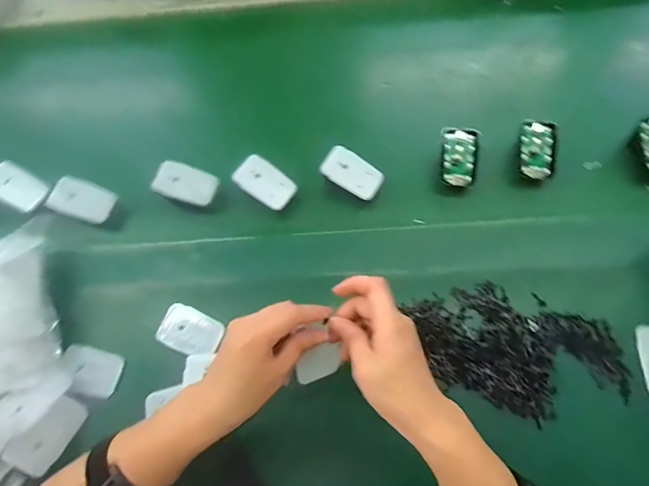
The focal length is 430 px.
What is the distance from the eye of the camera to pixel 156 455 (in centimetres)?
33.1

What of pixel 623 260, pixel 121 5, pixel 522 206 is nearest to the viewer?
pixel 623 260

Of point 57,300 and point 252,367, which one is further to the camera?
point 57,300

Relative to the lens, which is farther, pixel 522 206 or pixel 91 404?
pixel 522 206

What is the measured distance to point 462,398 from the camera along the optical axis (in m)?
0.432

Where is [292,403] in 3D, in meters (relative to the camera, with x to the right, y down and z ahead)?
(-0.032, 0.162, 0.436)

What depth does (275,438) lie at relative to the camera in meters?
0.429

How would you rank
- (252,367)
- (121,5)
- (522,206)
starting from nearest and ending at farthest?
1. (252,367)
2. (522,206)
3. (121,5)

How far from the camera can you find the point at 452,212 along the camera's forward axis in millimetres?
529

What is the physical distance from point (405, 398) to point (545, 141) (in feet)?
1.209

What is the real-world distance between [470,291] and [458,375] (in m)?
0.091

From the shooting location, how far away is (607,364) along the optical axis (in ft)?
1.423

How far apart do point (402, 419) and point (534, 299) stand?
0.780 feet

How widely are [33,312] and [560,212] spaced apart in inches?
23.28

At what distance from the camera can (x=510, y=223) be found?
51.6 cm

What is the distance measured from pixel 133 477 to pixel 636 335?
0.487 meters

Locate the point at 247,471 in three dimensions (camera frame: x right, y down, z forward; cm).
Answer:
(-7.5, 22.1, 41.8)

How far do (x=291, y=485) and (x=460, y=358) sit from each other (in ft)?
0.688

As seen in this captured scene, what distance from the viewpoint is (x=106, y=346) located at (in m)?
0.456

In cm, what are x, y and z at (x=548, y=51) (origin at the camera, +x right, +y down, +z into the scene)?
(32.2, -27.5, 60.8)

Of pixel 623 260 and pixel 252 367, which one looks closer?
pixel 252 367

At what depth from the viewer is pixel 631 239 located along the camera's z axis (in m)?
0.478

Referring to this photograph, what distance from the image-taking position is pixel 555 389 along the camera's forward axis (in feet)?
1.397
